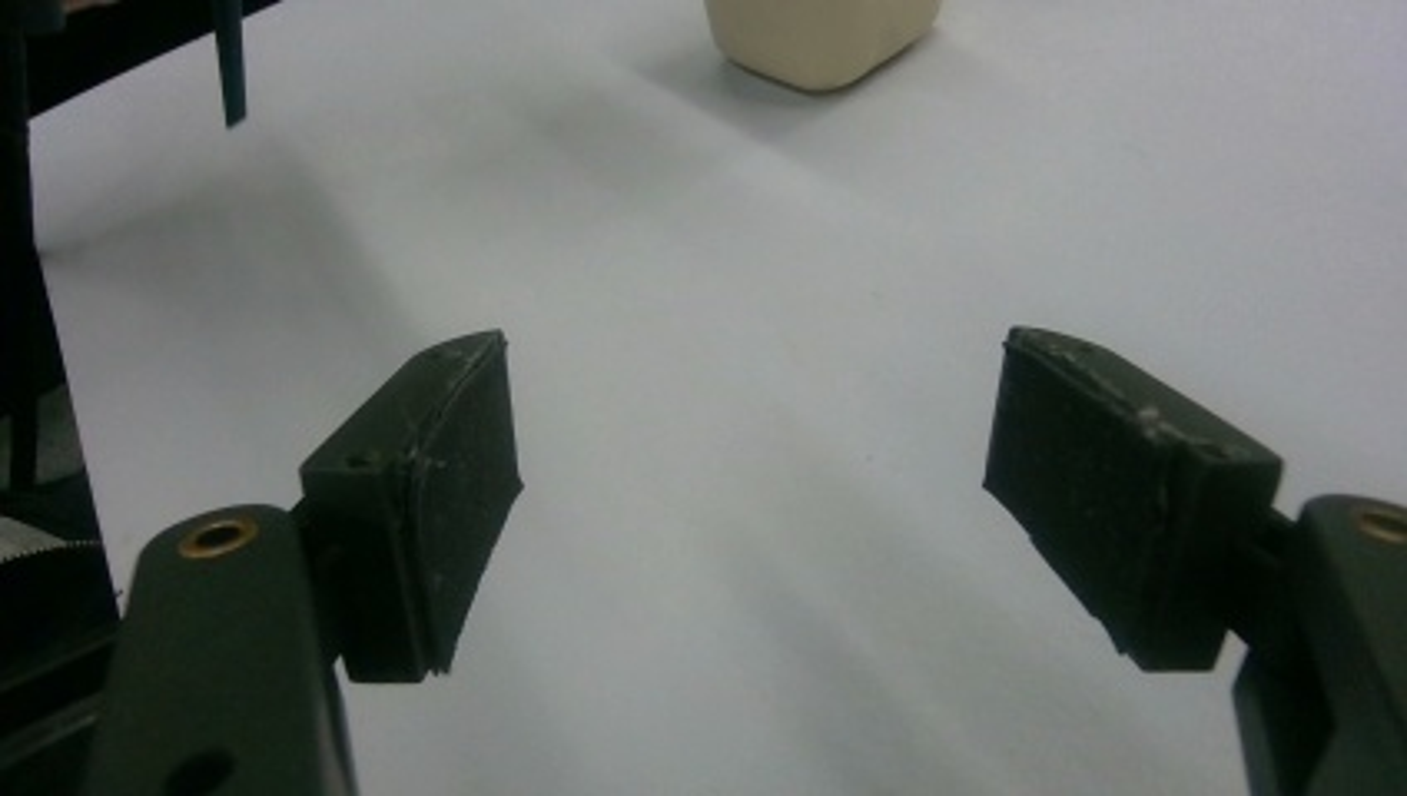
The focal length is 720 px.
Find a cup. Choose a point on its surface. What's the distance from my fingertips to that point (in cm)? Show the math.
Where the fingertips would meet: pixel (759, 439), depth ≈ 11.2 cm
Cup: pixel (821, 38), depth ≈ 27.6 cm
Forward = object depth - fingertip depth = 27.6 - 11.2 = 16.4 cm
Right of the fingertips ≈ 3.7 cm
Down from the fingertips ≈ -14.5 cm
Total distance = √(forward² + right² + down²) = √(16.4² + 3.7² + (-14.5)²) = 22.2 cm
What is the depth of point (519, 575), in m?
0.191
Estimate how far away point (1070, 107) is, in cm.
26.7
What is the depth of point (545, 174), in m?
0.305
